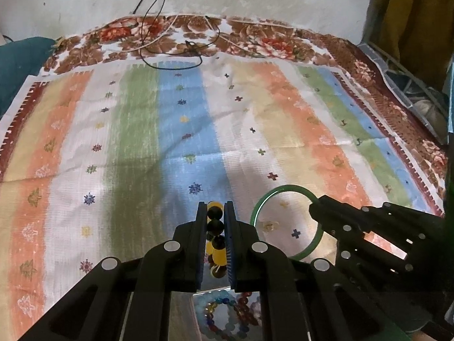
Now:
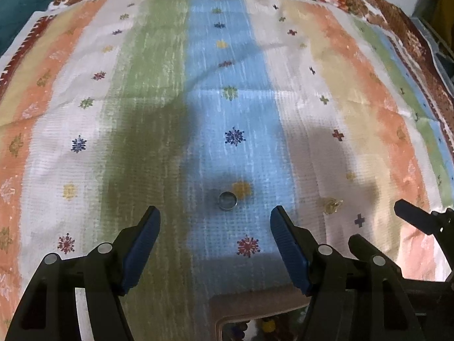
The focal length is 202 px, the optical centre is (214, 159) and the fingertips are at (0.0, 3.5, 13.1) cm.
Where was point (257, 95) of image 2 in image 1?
[209, 158]
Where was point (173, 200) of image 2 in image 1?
[159, 232]
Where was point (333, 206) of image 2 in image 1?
[269, 226]
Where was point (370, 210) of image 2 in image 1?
[305, 225]
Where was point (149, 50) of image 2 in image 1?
[132, 127]
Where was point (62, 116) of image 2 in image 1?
[73, 178]
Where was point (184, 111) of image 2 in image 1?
[160, 174]
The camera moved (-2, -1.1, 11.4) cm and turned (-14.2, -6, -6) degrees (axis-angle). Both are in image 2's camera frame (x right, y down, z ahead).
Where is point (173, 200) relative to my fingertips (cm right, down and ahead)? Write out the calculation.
Match in image 1: (159, 232)
Lens distortion: too large to triangulate
Estimated depth ≈ 18.8 cm
Right of the camera ≈ -4.0 cm
Down from the camera ≈ 3.9 cm
Offset = (right, down, depth) - fingertips = (-4.0, 3.9, 18.8) - (0.0, 3.5, 13.1) = (-4.0, 0.4, 5.7) cm
Would closing now pinch that exact spot? no
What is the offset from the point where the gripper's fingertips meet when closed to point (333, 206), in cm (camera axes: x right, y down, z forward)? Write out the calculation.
Match in image 1: (269, 226)
Lens distortion: too large to triangulate
Estimated depth ≈ 19.5 cm
Right of the camera ≈ 13.4 cm
Down from the camera ≈ 5.3 cm
Offset = (right, down, depth) - fingertips = (13.4, 5.3, 19.5) - (0.0, 3.5, 13.1) = (13.4, 1.8, 6.4) cm
Would closing now pinch that exact spot? no
